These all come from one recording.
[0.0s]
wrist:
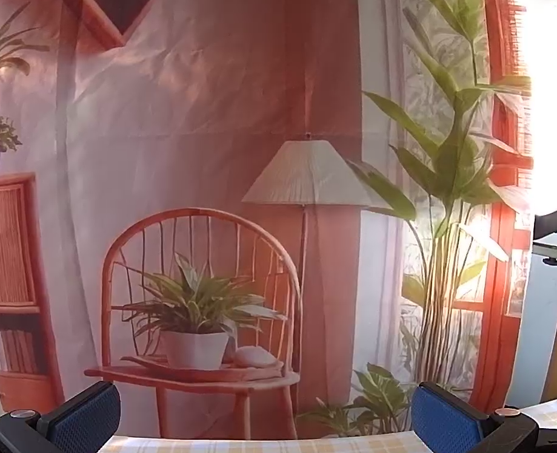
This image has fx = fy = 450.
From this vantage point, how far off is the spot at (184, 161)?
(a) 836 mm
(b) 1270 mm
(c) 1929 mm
a
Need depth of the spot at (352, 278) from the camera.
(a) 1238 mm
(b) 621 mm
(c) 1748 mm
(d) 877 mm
d
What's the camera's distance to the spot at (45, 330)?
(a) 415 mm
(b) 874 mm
b
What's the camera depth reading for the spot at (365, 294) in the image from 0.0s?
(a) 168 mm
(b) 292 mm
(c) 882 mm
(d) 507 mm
c
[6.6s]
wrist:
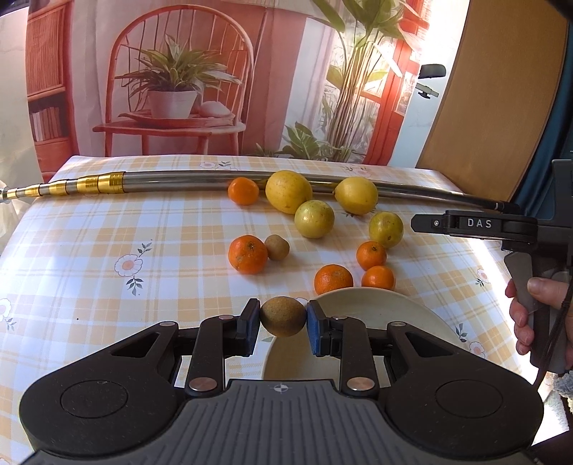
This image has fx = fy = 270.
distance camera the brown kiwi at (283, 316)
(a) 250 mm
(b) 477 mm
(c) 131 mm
c
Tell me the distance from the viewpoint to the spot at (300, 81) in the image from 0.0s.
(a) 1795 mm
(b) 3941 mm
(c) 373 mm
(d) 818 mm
d
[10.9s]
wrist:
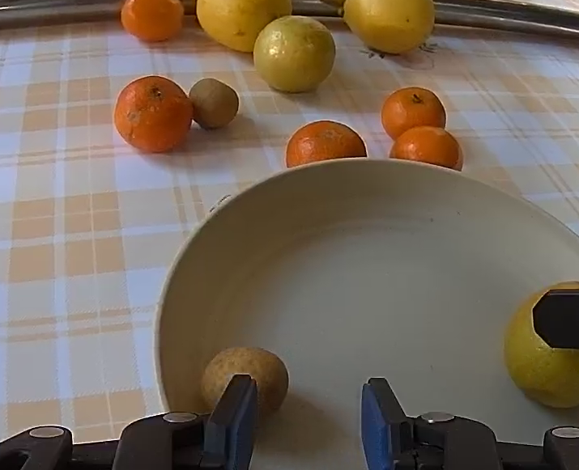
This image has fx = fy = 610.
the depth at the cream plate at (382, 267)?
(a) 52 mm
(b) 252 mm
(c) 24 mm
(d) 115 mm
b
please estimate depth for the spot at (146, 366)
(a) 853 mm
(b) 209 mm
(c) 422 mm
b
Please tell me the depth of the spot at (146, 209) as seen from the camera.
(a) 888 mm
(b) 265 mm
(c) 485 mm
b
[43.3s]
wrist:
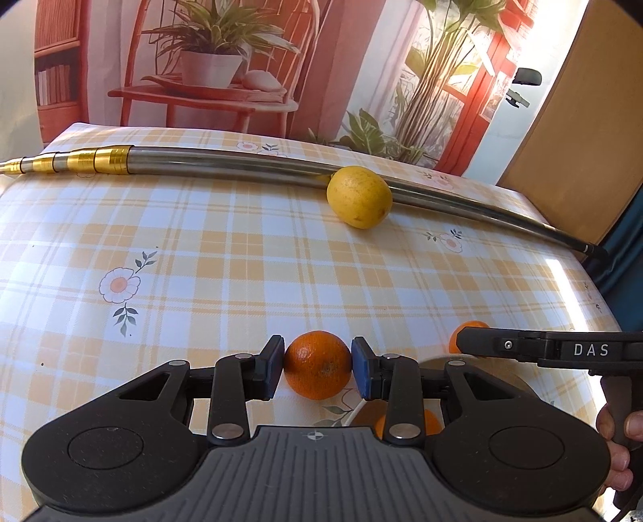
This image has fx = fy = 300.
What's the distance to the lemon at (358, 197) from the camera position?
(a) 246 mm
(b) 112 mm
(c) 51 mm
a
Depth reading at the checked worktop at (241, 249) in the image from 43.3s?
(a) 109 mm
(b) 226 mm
b
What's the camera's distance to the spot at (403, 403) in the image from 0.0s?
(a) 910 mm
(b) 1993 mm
a
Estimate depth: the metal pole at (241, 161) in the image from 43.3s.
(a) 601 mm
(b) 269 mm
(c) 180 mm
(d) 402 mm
b
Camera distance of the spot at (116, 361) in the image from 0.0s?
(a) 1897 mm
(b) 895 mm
b
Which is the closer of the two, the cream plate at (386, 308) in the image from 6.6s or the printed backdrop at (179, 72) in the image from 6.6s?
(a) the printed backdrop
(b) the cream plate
b
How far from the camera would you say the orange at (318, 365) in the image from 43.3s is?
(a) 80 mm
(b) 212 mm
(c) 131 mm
c
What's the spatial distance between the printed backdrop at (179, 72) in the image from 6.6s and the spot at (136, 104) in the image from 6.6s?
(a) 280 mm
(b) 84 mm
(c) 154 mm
c
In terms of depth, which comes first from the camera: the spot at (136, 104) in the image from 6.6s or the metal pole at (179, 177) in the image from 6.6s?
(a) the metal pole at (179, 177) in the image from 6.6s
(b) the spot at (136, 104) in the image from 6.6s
a
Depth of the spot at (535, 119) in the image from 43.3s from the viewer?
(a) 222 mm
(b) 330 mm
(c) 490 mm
c
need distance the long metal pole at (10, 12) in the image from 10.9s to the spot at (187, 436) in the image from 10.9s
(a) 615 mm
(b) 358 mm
b
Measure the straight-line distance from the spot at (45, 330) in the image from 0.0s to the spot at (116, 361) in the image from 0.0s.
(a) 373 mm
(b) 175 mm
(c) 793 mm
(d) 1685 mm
b
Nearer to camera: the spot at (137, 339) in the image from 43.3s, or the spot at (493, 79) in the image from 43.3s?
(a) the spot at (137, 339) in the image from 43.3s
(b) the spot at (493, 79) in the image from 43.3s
a
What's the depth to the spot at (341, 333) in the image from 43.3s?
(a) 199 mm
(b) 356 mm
a
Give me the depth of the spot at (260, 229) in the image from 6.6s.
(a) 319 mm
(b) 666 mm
a
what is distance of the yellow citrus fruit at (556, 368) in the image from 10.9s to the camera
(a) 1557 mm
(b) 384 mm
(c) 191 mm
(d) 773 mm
c
